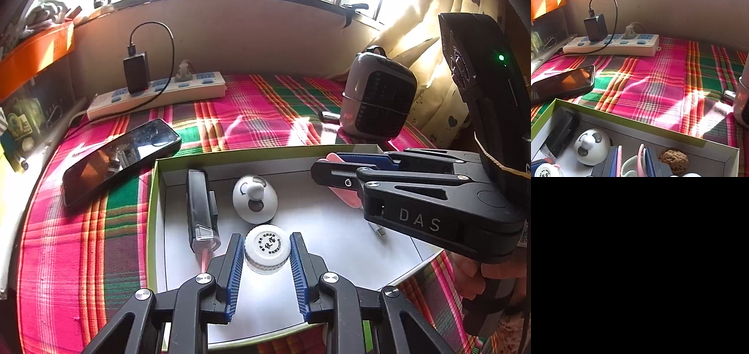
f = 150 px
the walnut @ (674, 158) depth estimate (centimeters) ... 12.4
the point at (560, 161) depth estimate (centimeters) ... 15.3
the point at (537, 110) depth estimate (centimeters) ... 22.9
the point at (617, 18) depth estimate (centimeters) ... 45.5
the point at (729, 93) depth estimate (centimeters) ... 21.3
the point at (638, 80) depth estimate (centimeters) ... 26.5
